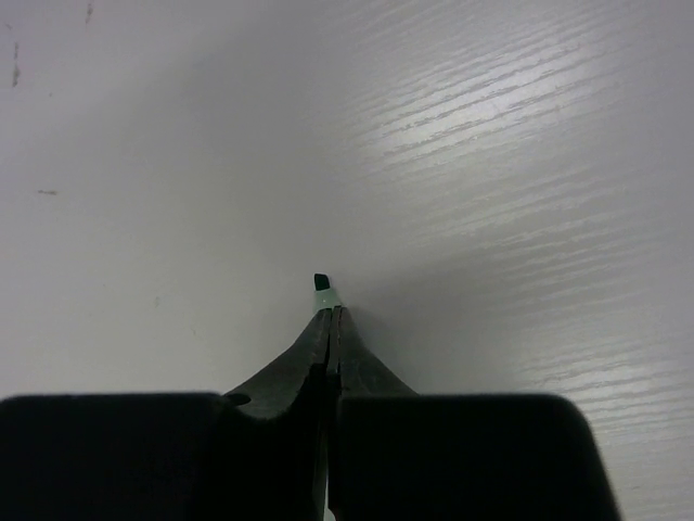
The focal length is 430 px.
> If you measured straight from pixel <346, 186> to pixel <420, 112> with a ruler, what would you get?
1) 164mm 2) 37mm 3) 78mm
2
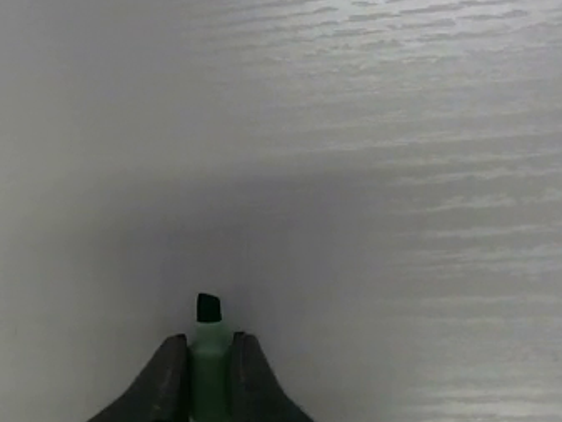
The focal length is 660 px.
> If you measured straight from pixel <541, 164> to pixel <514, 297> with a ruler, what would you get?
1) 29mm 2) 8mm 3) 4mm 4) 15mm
1
